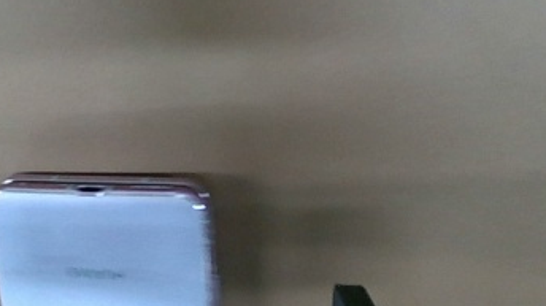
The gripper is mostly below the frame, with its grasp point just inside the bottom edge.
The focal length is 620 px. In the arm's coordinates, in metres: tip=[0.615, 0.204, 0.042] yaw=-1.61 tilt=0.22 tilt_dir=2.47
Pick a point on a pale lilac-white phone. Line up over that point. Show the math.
Pale lilac-white phone: pixel (107, 276)
Going straight down, the gripper lands at: (170, 239)
Gap right in the image ~ -0.021 m
Gap up in the image ~ -0.015 m
Image right, in the arm's axes = (cos(yaw), sin(yaw)) = (cos(-1.61), sin(-1.61)) = (-0.039, -0.999)
Image up, in the arm's axes = (-sin(yaw), cos(yaw)) = (0.999, -0.039)
Move = gap right * image right + gap up * image up = -0.021 * (-0.039, -0.999) + (-0.015) * (0.999, -0.039) = (-0.014, 0.022) m
Goal = tip + move = (0.615, 0.204) + (-0.014, 0.022) = (0.601, 0.226) m
Length of the move = sqrt((-0.014)**2 + 0.022**2) = 0.026 m
Lined up to begin with (within 0.02 m)? 0.026 >= 0.02, so no
